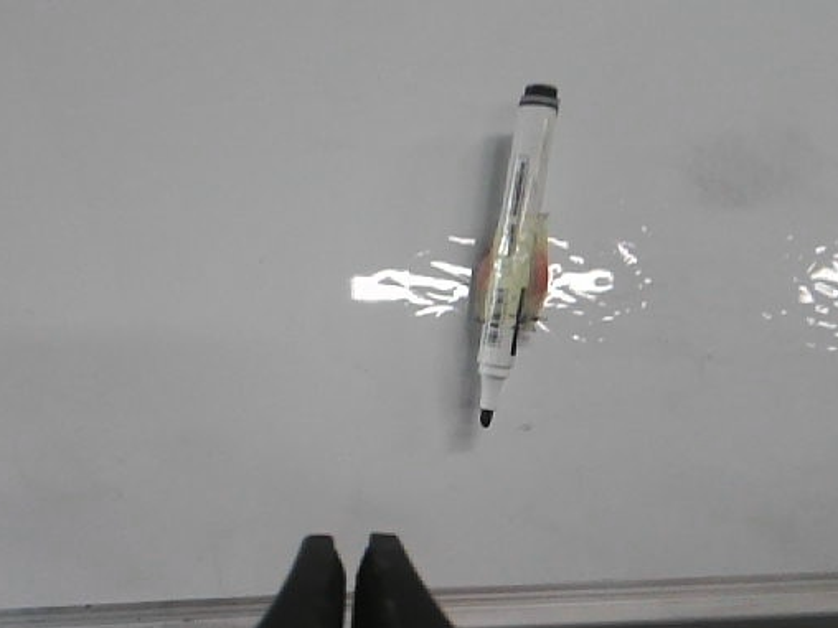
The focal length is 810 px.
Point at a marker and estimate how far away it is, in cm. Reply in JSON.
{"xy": [513, 292], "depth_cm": 31.5}
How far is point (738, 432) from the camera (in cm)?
34.9
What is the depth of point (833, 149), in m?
0.34
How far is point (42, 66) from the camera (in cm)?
32.4
